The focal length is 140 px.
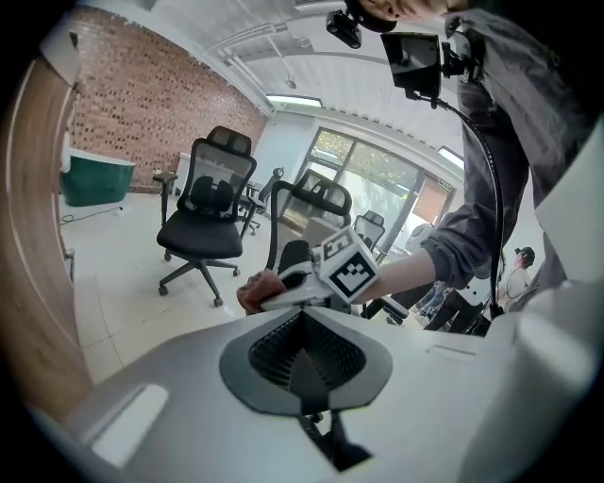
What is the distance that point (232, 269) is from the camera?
1.281 meters

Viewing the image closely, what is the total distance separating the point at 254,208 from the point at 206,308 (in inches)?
29.80

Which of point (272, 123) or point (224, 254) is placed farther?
point (272, 123)

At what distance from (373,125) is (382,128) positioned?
20.0 centimetres

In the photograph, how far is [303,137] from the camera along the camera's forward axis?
2931 millimetres

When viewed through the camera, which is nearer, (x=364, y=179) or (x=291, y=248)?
(x=291, y=248)

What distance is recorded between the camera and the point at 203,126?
76.38 inches

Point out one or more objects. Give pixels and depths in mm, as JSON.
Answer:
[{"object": "cloth", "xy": [252, 290], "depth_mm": 208}]

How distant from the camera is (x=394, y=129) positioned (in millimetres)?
2099

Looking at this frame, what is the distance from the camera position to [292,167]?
123.08 inches

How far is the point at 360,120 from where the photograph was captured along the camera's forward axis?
2.319m

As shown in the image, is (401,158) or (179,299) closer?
(179,299)

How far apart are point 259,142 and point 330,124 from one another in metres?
1.904

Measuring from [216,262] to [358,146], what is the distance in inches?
139.01

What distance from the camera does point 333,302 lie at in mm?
196

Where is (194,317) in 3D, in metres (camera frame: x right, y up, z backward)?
(-0.658, -0.493, -0.698)

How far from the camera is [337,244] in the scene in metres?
0.204

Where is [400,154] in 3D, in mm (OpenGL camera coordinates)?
(2151, 1819, -2423)
